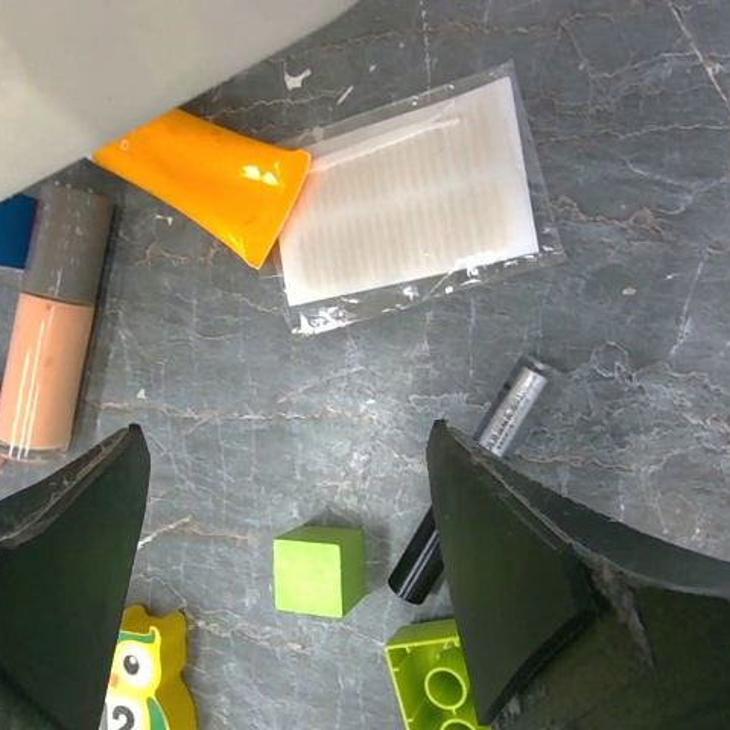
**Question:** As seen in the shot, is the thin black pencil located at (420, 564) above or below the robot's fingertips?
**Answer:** Below

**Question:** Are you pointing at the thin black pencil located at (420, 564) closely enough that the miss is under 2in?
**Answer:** No

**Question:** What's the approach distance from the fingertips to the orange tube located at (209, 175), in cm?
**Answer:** 13.3cm

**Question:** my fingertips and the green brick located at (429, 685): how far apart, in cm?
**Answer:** 11.1cm

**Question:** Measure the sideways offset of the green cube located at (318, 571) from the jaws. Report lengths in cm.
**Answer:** Right by 1.0cm

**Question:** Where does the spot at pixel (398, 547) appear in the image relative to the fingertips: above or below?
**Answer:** Below

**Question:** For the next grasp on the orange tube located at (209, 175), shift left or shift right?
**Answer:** Left

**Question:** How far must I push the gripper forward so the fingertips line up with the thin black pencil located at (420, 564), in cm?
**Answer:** 0.6cm

